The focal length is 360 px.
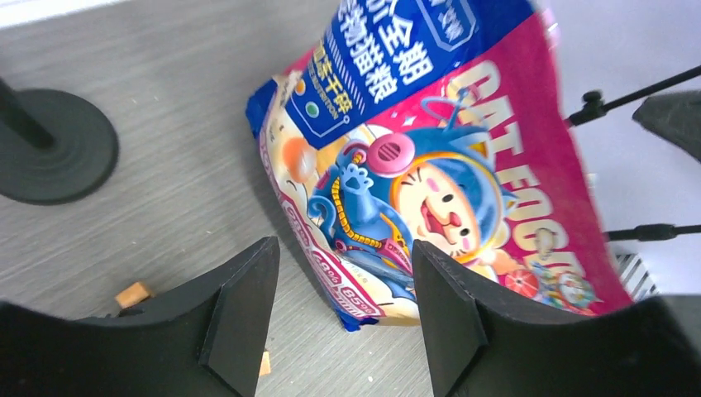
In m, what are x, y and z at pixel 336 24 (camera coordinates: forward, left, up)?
(0.252, 0.010, 0.124)

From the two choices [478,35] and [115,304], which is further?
[115,304]

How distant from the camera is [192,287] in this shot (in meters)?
0.090

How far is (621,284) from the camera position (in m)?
0.189

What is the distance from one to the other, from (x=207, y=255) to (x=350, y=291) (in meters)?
0.158

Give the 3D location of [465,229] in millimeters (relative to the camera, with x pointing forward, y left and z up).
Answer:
(248, -80, -21)

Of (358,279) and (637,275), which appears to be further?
(637,275)

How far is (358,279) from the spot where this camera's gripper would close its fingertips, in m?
0.183

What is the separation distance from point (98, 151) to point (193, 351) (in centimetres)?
35.2

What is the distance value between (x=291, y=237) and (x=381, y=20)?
0.868ft

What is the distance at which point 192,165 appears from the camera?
387 millimetres

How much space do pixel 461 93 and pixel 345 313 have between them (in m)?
0.261

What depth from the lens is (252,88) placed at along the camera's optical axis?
43.2cm

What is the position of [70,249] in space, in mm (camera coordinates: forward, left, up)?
(330, 261, -46)

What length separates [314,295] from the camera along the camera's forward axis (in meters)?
0.418

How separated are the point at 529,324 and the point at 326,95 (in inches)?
9.36

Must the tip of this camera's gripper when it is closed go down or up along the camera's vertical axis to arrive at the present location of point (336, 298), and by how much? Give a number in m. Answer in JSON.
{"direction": "down", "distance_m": 0.085}

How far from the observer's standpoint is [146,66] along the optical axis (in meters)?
0.386

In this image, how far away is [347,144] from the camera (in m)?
0.269

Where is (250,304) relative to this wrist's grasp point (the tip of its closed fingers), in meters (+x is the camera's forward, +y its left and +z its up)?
(-0.044, 0.027, -0.013)

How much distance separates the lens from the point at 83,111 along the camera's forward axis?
1.116ft

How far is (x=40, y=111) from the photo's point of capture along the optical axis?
324 millimetres

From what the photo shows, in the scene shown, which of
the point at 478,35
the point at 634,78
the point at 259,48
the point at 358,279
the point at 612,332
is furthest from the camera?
the point at 634,78

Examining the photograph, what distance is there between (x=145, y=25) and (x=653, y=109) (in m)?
0.467

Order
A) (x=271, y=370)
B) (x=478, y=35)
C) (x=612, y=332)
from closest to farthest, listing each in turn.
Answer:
(x=612, y=332) → (x=478, y=35) → (x=271, y=370)

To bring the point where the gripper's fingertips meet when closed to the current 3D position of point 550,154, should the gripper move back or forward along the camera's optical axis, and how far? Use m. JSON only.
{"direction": "forward", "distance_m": 0.046}

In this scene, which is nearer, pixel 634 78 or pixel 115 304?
pixel 115 304
